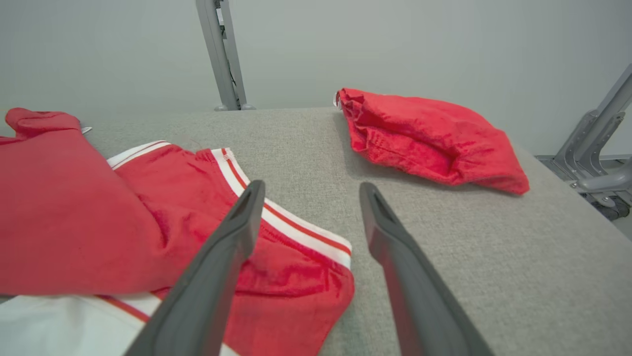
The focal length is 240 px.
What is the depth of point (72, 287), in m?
0.122
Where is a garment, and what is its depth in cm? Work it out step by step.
Pixel: (424, 136)
Endpoints: (347, 122), (516, 158)
Span in the image = √((516 - 347)² + (158 - 122)²) = 173 px
True span ≈ 15.3 cm
Distance from the camera = focal length × true span / span in the image = 240 × 15.3 / 173 = 21.2 cm
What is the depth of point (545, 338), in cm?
12.5
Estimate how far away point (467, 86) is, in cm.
62.4
